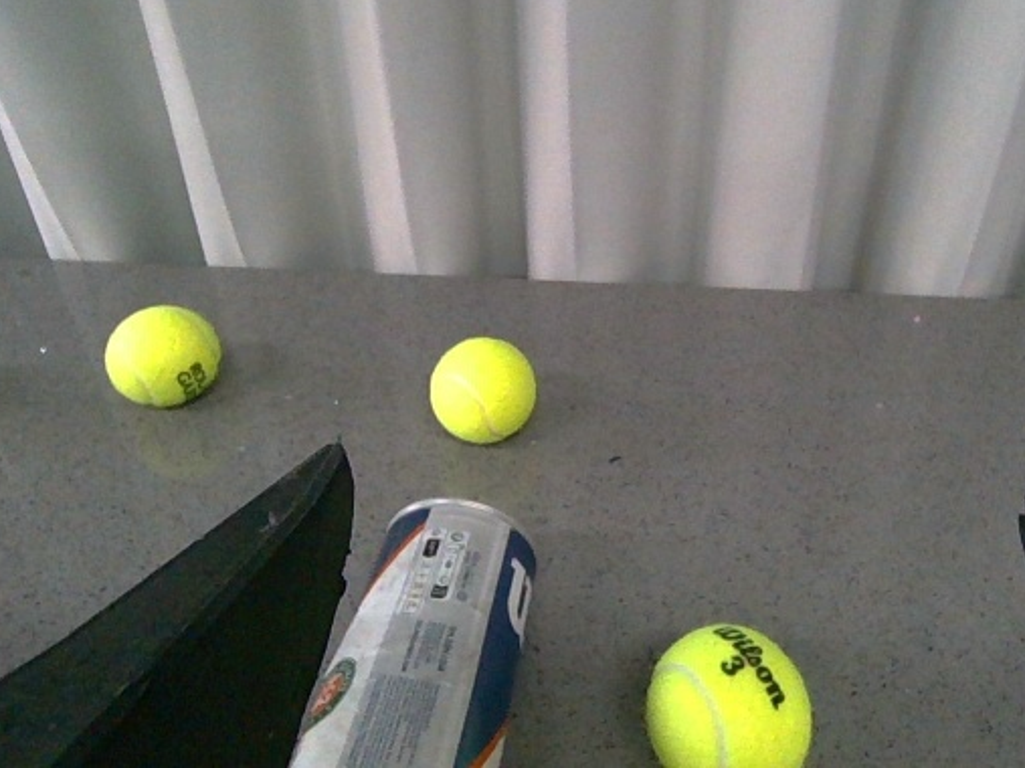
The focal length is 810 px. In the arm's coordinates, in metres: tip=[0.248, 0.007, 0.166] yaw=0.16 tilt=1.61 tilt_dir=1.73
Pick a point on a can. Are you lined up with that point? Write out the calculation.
Can: at (429, 635)
Where the gripper would land if it went straight down: below the picture
Error right in the picture ≈ -0.086 m
Error up in the picture ≈ 0.147 m
Picture right, in the arm's axes = (cos(yaw), sin(yaw)) = (cos(0.16), sin(0.16)) = (0.987, 0.159)
Picture up, in the arm's axes = (-sin(yaw), cos(yaw)) = (-0.159, 0.987)
Move = error right * picture right + error up * picture up = -0.086 * (0.987, 0.159) + 0.147 * (-0.159, 0.987) = (-0.108, 0.131) m
New position = tip + move = (0.248, 0.007) + (-0.108, 0.131) = (0.140, 0.138) m
Distance to move = sqrt((-0.108)^2 + 0.131^2) = 0.170 m
Lined up (within 0.02 m)? 0.170 >= 0.02, so no
